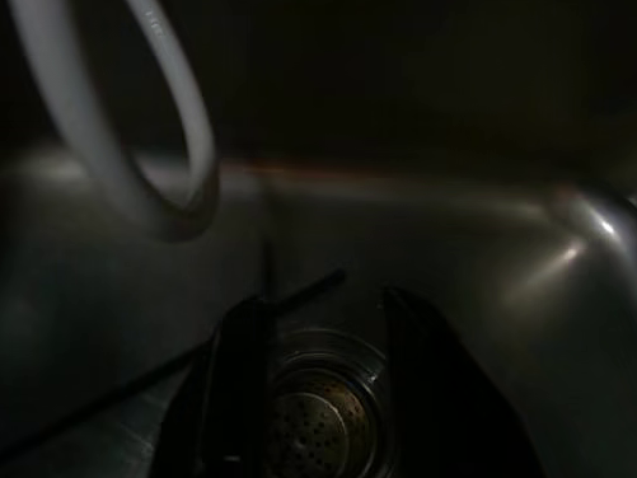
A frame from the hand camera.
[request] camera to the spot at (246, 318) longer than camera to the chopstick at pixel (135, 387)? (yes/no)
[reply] no
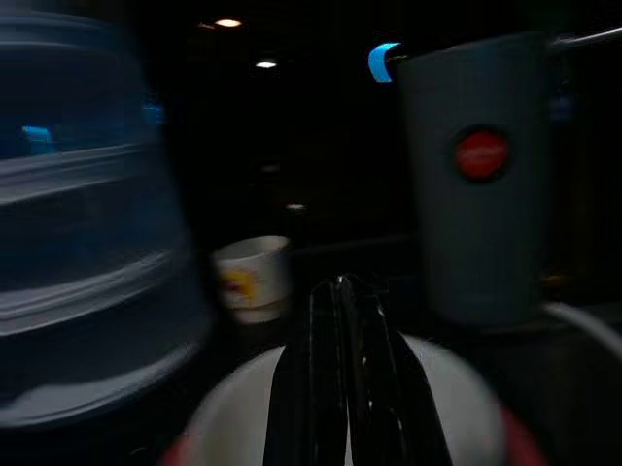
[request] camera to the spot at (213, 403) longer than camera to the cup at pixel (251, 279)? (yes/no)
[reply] no
